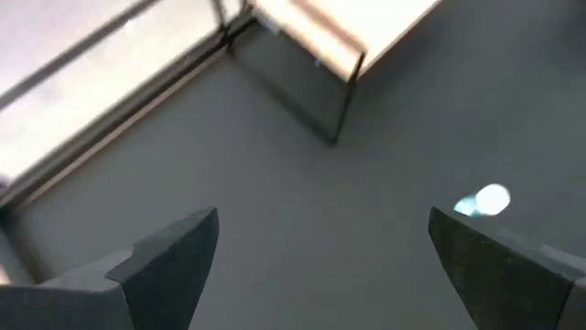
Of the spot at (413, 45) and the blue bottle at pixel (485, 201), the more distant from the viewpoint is the spot at (413, 45).
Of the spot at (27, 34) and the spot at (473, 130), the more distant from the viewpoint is the spot at (27, 34).
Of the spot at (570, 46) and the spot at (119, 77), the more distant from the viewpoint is the spot at (119, 77).
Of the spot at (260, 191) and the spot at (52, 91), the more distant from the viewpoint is the spot at (52, 91).
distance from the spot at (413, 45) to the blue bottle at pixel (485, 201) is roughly 9.9 inches
